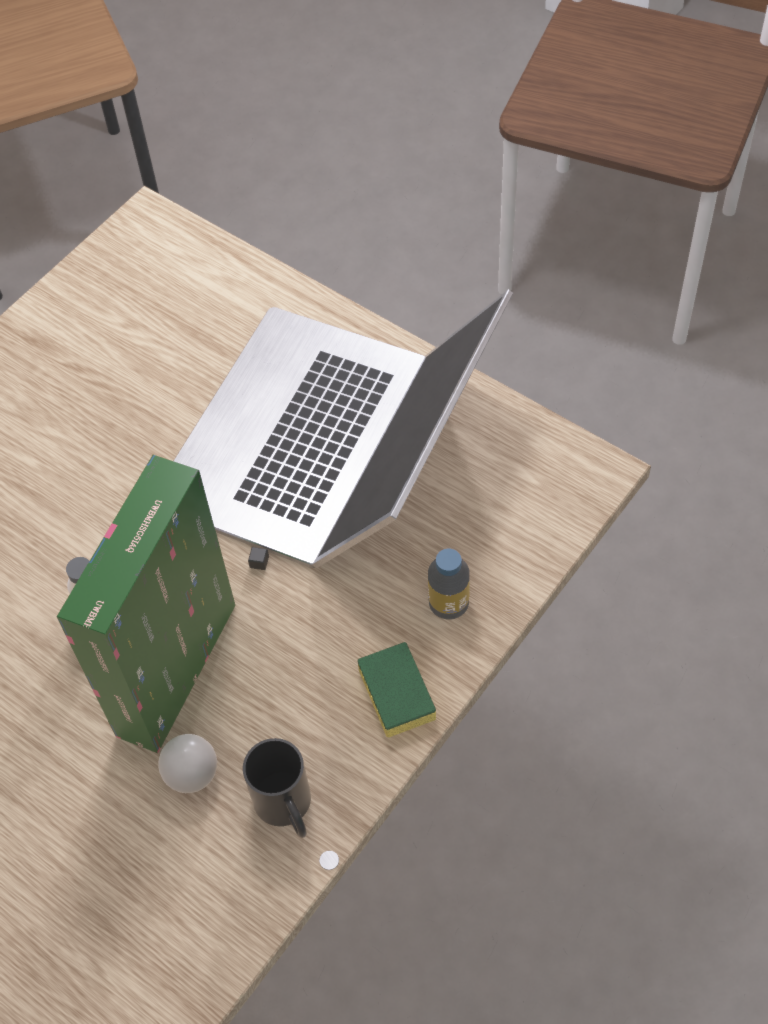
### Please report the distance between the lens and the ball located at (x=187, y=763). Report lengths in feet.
5.3

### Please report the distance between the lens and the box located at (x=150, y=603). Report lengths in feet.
5.0

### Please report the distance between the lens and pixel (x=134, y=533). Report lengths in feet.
4.9

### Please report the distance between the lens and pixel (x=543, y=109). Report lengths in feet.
8.8

